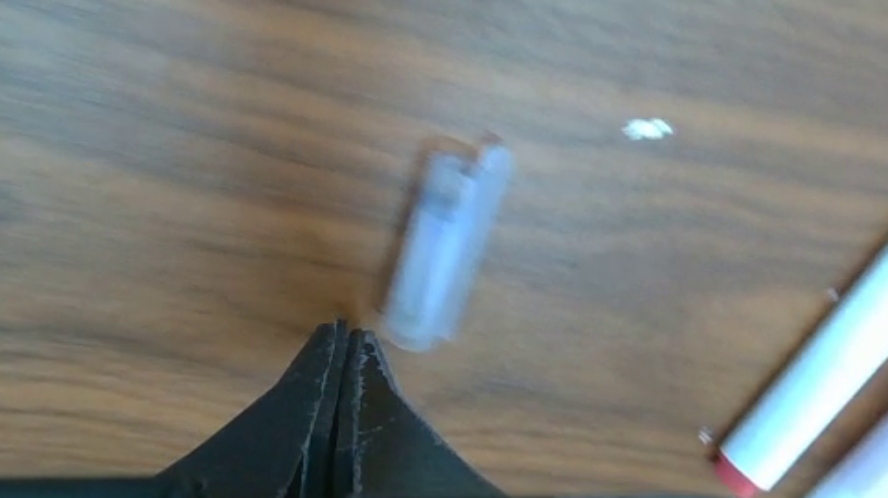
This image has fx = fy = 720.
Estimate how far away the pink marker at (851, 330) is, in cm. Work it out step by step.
Physical size: about 1.5 cm
Endpoints: (831, 313), (884, 357)
Size in pixels = sqrt((884 - 831)^2 + (357 - 313)^2) = 69 px
Depth = focal length * physical size / size in pixels = 720 * 1.5 / 69 = 15.7 cm
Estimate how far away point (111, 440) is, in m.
0.163
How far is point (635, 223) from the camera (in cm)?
15.2
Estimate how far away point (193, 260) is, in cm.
14.5
